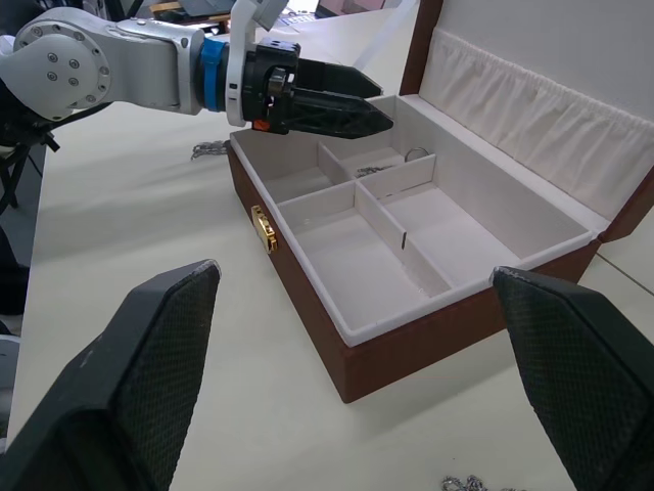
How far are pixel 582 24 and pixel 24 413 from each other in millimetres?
401

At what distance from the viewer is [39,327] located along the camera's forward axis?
0.856 ft

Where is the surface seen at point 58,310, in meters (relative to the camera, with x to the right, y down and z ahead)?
(-0.181, 0.044, 0.270)

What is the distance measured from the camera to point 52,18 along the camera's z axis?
0.25 metres

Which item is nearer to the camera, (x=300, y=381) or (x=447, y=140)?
(x=300, y=381)

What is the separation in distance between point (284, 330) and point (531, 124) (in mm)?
227

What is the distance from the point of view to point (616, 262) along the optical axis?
0.29 m

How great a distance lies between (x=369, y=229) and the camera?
12.11 inches

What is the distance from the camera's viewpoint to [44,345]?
0.25 metres

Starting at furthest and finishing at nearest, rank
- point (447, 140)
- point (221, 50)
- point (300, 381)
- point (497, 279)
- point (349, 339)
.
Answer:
point (447, 140)
point (221, 50)
point (300, 381)
point (349, 339)
point (497, 279)

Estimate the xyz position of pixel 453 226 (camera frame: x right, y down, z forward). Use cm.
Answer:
(9.9, -1.5, 30.6)

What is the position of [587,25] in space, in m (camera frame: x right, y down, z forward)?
(0.162, -0.137, 0.242)

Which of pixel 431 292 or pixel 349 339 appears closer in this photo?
pixel 349 339

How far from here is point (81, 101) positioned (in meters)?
0.27

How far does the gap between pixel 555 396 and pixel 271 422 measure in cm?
16.5

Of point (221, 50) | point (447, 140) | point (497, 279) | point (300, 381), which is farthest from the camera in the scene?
point (447, 140)

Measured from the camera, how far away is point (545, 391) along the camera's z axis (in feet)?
0.27

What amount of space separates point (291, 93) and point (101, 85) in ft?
0.43

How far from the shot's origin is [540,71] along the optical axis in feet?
0.89

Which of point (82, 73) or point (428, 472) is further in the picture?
point (82, 73)

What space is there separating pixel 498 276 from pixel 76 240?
328 mm

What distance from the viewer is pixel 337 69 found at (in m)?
0.33

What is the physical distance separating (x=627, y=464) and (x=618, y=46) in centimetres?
25.8
